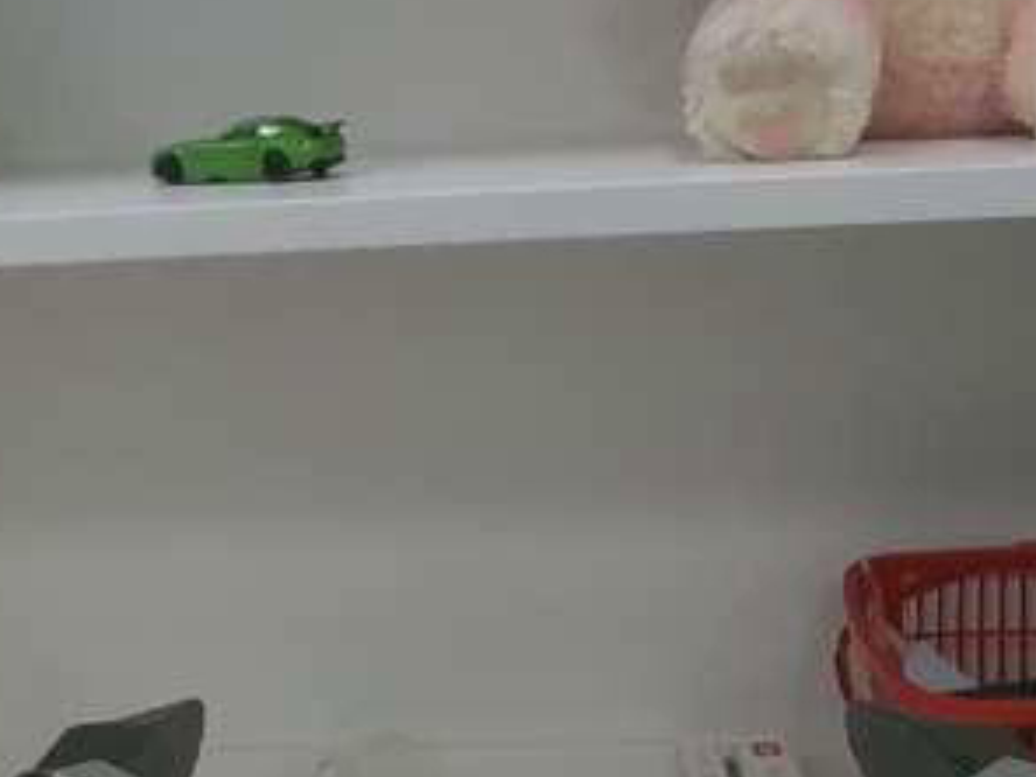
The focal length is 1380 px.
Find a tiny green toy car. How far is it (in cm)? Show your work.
Pixel: (267, 148)
Opposite edges: (158, 154), (344, 147)
Size in the image = √((344 - 158)² + (154 - 147)²) = 186 px
Physical size ≈ 7.7 cm
Distance = focal length · physical size / size in the image = 1380 · 7.7 / 186 = 57.1 cm
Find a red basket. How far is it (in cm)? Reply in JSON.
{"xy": [1030, 610], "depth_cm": 73.9}
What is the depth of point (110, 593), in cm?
79.1
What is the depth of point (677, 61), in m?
0.688
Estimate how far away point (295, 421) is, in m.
0.755
